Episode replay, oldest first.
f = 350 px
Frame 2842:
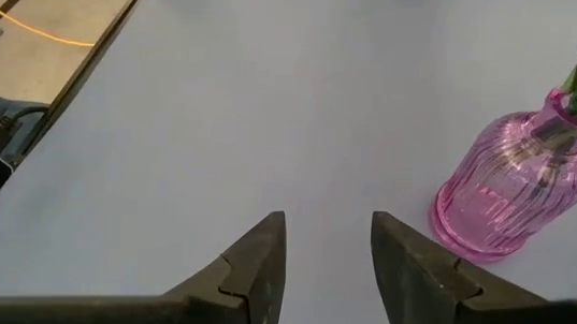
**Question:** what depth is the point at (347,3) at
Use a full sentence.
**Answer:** Relative to the camera, the point at (347,3) sits at a depth of 41.7 cm.

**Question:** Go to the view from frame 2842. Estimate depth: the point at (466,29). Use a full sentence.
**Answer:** The point at (466,29) has a depth from the camera of 38.5 cm.

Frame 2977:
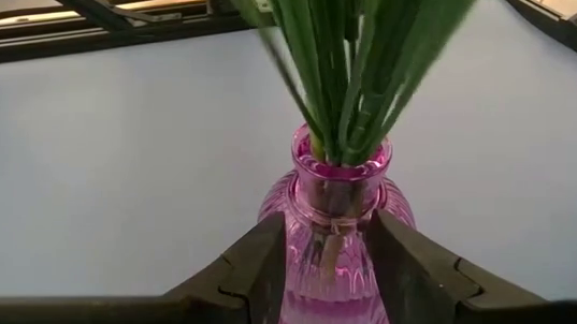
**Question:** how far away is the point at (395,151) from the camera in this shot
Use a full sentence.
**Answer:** From where the picture was taken, the point at (395,151) is about 28.4 cm away.

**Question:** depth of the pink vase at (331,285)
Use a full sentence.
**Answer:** From where the picture was taken, the pink vase at (331,285) is about 12.2 cm away.

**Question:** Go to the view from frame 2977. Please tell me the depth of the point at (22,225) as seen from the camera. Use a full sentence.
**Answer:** In camera coordinates, the point at (22,225) has a depth of 24.9 cm.

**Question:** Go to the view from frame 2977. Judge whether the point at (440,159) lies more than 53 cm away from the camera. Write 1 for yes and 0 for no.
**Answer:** 0

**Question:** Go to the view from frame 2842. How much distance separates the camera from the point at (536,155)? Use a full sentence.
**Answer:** The z-distance from the camera to the point at (536,155) is 17.0 cm.

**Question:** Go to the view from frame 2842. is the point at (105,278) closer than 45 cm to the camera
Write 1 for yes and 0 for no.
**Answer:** 1

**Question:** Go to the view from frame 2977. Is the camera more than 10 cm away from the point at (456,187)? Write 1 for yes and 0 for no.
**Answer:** 1

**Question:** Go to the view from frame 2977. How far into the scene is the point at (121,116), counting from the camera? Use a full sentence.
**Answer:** Looking through the camera, the point at (121,116) is about 33.3 cm away.

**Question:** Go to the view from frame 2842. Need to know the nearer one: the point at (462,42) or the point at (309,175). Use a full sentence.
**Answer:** In the comparison between the point at (462,42) and the point at (309,175), the closer to the camera is the point at (309,175).

